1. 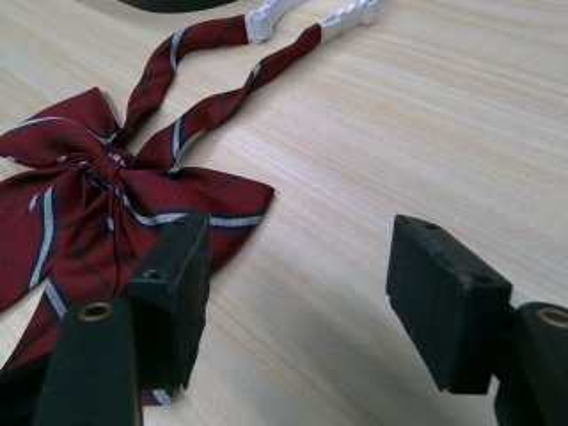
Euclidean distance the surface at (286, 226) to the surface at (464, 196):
0.063 meters
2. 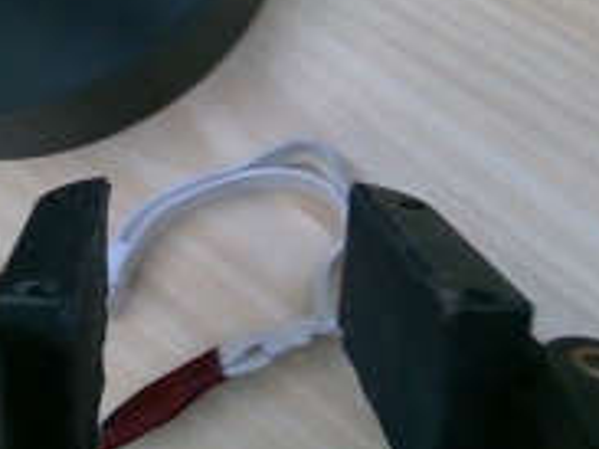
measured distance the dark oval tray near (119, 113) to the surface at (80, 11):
0.037 meters
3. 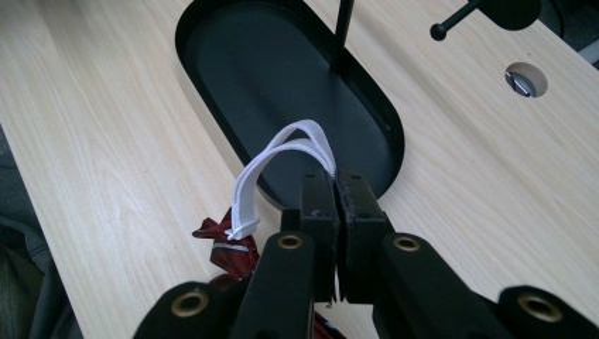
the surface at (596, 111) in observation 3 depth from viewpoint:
0.346 meters
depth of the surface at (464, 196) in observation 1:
0.139 meters
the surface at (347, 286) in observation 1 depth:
0.132 meters
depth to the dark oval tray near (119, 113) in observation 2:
0.167 meters
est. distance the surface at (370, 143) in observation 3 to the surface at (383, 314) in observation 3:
0.263 meters
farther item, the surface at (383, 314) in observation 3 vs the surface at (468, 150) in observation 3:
The surface at (468, 150) in observation 3
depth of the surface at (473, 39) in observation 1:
0.174 meters
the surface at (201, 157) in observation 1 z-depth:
0.168 meters
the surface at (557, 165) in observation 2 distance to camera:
0.182 meters
